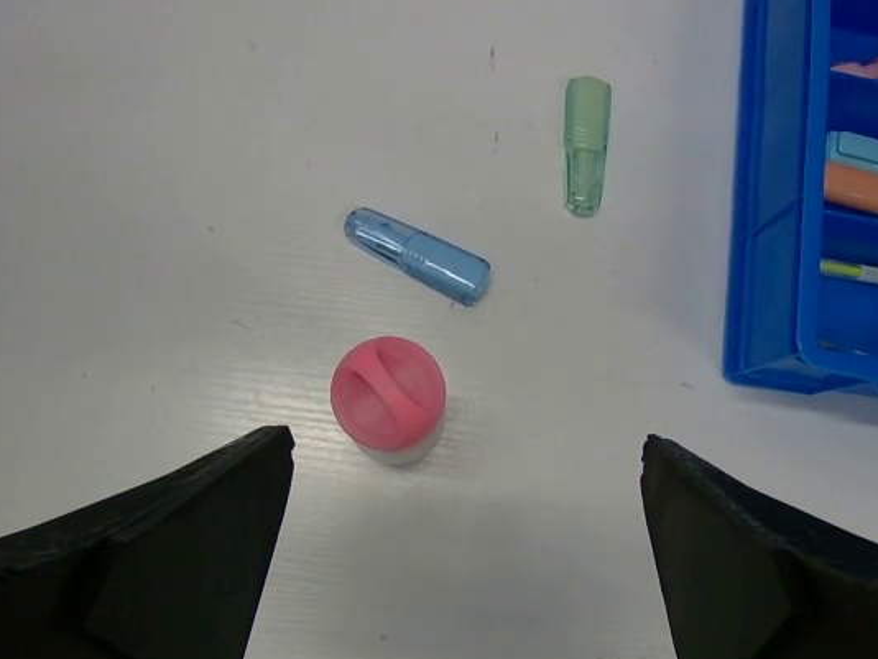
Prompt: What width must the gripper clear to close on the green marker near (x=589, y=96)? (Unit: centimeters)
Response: 2.5

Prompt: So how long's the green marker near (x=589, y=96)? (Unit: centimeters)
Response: 8.5

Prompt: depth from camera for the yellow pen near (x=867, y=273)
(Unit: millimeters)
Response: 384

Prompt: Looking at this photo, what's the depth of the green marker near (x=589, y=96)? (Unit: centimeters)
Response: 38.3

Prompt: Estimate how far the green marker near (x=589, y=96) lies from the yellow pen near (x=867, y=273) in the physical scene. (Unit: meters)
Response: 0.198

